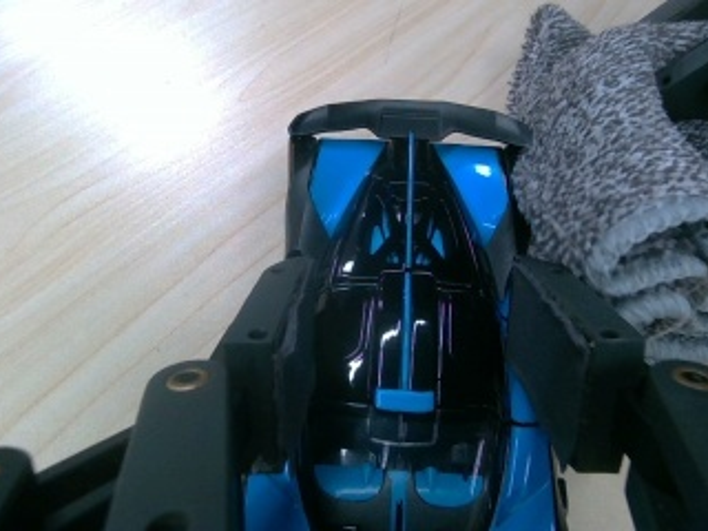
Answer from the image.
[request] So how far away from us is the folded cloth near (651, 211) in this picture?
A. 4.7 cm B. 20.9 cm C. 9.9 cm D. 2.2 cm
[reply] C
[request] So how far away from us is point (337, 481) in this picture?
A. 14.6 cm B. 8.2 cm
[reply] B
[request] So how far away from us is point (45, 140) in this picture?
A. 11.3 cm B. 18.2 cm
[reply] B
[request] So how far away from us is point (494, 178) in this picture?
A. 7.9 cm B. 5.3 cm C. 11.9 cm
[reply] C
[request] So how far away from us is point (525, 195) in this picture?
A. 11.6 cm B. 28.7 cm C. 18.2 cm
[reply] A
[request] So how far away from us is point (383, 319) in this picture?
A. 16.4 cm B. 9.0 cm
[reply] B
